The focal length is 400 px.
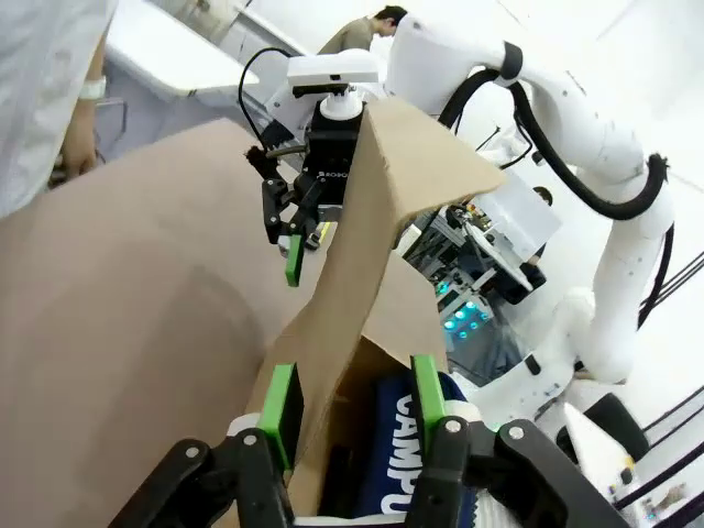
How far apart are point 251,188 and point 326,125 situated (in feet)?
1.012

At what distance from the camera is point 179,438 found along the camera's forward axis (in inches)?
10.27

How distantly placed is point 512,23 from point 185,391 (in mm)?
3961

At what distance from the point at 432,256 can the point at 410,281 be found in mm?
1751

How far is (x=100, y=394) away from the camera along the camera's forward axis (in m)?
0.237

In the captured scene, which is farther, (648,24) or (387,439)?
(648,24)

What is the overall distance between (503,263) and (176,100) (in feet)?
6.812

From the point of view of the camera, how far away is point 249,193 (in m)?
0.608

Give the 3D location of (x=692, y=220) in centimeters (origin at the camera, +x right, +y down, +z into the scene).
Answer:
(267.8, -39.1, 230.9)

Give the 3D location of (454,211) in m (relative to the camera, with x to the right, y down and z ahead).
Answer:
(0.647, -0.371, 2.469)

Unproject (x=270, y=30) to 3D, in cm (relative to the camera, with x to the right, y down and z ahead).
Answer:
(-68.6, -197.4, 282.5)

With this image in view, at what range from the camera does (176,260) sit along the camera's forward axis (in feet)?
1.287

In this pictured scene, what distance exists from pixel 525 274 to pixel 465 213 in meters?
0.739

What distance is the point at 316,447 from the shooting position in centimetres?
34.6

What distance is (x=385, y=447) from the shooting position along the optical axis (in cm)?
31.2

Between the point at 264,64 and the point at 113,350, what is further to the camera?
the point at 264,64

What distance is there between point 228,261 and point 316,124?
7.83 inches

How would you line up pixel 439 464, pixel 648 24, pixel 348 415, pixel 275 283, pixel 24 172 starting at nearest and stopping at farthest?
pixel 439 464 < pixel 24 172 < pixel 348 415 < pixel 275 283 < pixel 648 24

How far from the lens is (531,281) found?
284.0 centimetres

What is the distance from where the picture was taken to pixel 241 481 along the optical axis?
3.42 inches

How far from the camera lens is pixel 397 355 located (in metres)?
0.573

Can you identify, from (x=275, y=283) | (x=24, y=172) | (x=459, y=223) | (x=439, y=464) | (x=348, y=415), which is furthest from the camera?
(x=459, y=223)

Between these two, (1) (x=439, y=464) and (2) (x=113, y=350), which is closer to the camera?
(1) (x=439, y=464)
